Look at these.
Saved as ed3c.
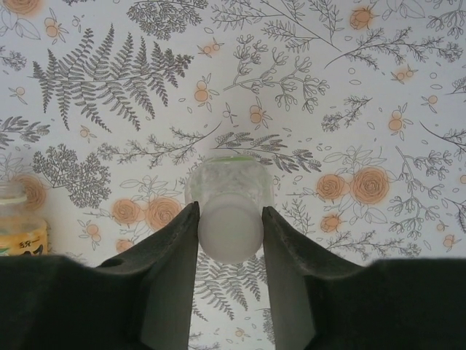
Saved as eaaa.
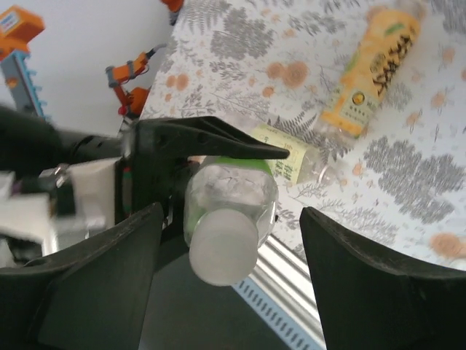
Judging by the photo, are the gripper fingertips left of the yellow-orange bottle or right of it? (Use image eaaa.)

left

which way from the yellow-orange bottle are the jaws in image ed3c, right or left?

right

